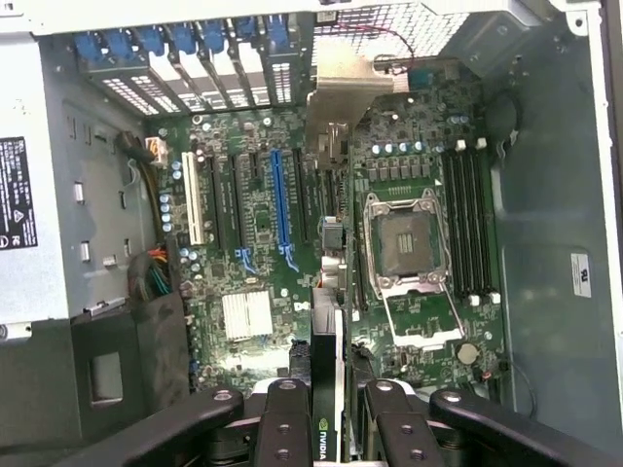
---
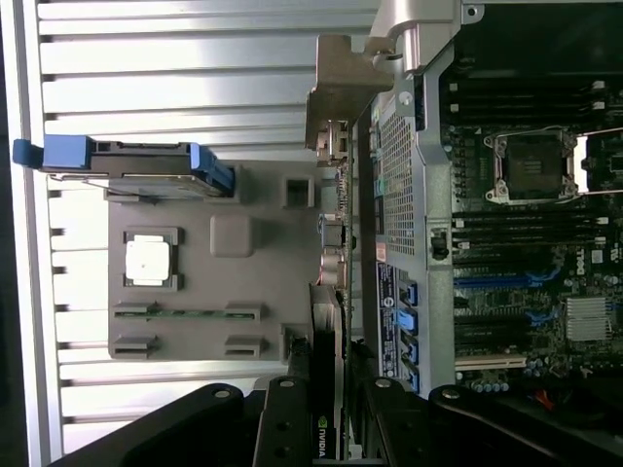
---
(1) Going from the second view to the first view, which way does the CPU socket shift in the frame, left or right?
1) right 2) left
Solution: 2
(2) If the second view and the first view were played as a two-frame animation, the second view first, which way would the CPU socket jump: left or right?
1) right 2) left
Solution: 2
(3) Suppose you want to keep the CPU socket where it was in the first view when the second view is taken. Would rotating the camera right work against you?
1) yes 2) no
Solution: 2
